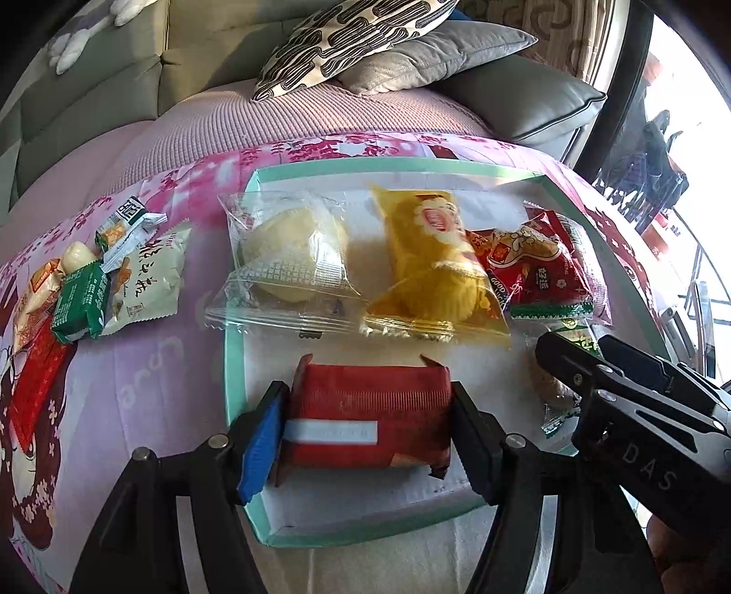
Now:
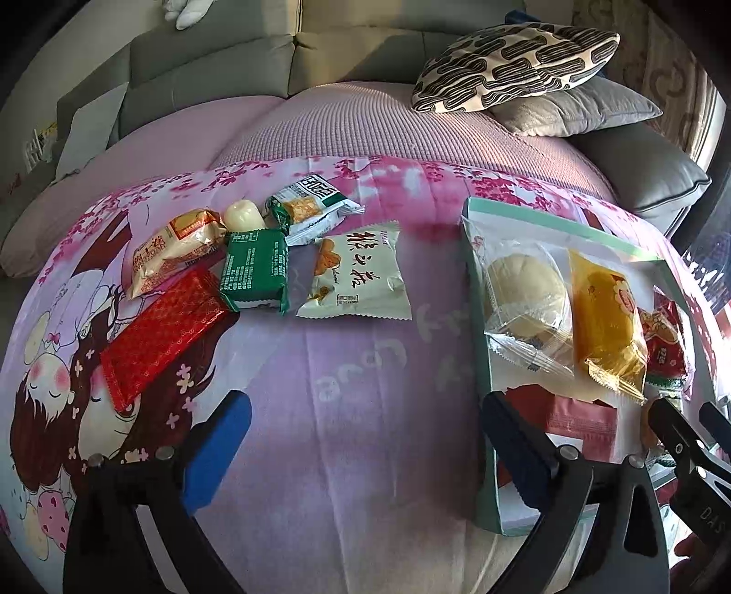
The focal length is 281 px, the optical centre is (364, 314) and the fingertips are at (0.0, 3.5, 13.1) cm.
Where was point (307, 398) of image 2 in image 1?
[116, 408]
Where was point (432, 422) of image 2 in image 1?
[207, 413]
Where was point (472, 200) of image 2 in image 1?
[262, 172]
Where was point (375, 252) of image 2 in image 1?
[158, 257]
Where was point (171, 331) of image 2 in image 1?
[39, 374]
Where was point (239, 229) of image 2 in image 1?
[72, 269]
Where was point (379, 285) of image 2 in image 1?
[157, 288]
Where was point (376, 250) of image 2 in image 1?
[159, 254]
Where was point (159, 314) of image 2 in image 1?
[33, 361]
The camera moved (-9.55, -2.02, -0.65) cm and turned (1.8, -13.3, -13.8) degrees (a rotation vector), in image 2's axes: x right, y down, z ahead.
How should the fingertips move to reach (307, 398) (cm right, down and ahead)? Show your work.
In image 1: (116, 408)
Lens distortion: too large to triangulate
Depth ≈ 14.7 cm
Right of the camera ≈ -3.1 cm
Down from the camera ≈ 4.6 cm
Offset = (right, down, depth) − fingertips = (-3.1, 4.6, 14.7) − (0.0, 3.5, 13.1) = (-3.1, 1.1, 1.6) cm
Is that point where the fingertips would close? maybe
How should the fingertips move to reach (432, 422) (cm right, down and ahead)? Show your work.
In image 1: (207, 413)
Lens distortion: too large to triangulate
Depth ≈ 14.0 cm
Right of the camera ≈ 3.7 cm
Down from the camera ≈ 5.8 cm
Offset = (right, down, depth) − fingertips = (3.7, 5.8, 14.0) − (0.0, 3.5, 13.1) = (3.7, 2.3, 0.9) cm
Is that point where the fingertips would close? no
